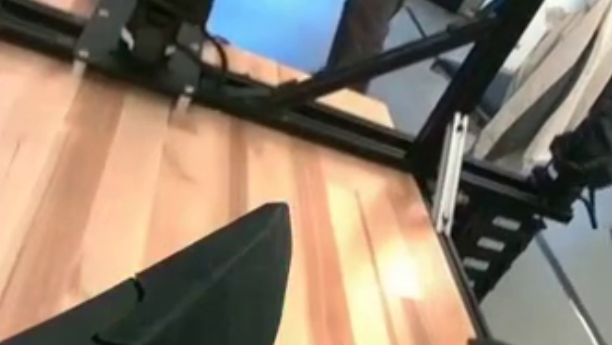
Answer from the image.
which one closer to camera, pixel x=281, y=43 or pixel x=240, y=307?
pixel x=240, y=307

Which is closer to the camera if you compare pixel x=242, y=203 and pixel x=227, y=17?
pixel x=242, y=203

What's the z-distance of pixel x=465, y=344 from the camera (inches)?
22.4

